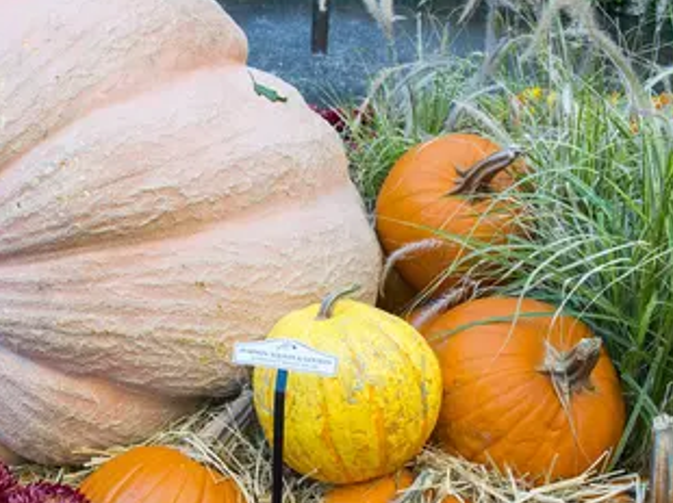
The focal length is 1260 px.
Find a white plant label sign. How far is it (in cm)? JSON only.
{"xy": [285, 356], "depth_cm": 133.6}
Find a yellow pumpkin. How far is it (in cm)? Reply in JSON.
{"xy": [354, 395], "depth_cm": 150.9}
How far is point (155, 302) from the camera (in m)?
1.603
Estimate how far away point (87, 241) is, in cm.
159.4
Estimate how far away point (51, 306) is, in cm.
158.5
